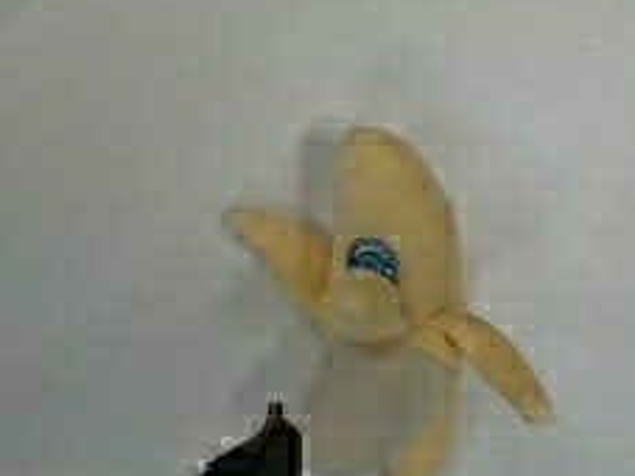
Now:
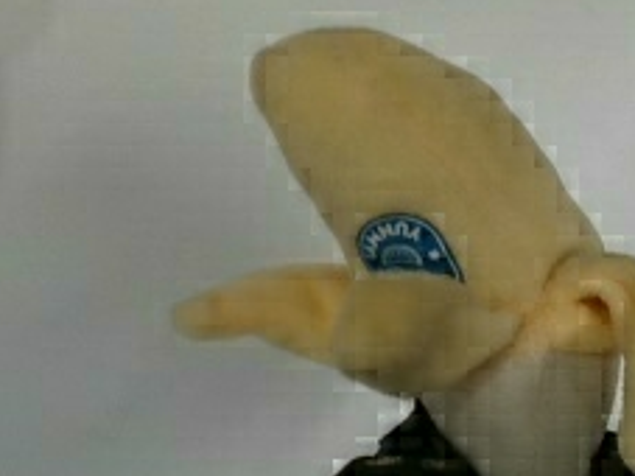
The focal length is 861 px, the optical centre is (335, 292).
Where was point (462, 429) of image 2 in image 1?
moved
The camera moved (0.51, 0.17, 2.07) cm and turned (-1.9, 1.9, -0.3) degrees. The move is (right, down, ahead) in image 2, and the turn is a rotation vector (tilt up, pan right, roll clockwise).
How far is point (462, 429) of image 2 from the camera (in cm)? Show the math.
In image 1: it moved, so can't triangulate
Estimated depth ≈ 15.4 cm
